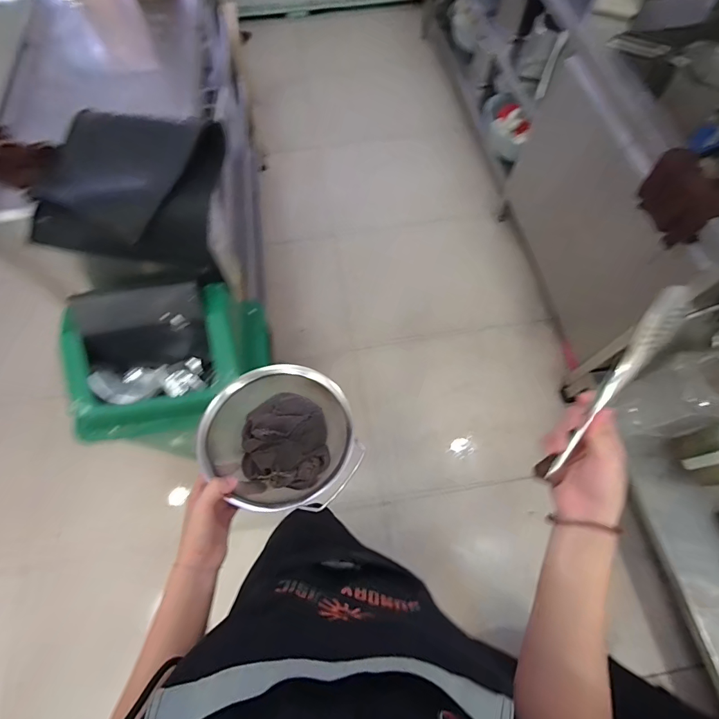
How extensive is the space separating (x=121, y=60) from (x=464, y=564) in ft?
6.08

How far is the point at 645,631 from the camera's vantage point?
1.25m

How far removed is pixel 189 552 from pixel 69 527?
126.8 cm

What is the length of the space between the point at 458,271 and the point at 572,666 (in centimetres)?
166.4

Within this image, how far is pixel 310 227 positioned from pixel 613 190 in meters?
1.20

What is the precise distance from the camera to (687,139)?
122.3cm

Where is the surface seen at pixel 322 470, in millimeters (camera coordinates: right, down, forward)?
(-48, 143, 501)

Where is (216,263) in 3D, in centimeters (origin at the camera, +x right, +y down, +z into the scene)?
(-32.4, -21.7, 87.9)

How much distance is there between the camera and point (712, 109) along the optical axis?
3.781 feet

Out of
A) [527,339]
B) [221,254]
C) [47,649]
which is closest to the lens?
[221,254]

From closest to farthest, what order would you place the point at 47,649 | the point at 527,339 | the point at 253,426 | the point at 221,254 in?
the point at 253,426
the point at 221,254
the point at 47,649
the point at 527,339

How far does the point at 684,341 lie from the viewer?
1.11 m

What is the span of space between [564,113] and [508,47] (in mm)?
522

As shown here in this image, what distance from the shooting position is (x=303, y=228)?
70.58 inches

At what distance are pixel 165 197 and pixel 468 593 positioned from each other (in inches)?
54.11

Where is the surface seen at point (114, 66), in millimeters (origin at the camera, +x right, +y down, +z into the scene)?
(-699, -834, 1107)

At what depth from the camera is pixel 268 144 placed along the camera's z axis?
1916 millimetres

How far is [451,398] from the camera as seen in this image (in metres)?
1.51

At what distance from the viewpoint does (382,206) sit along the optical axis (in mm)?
1772

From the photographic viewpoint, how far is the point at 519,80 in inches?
60.99

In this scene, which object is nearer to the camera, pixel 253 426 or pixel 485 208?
pixel 253 426

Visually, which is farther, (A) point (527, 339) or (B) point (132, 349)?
(A) point (527, 339)
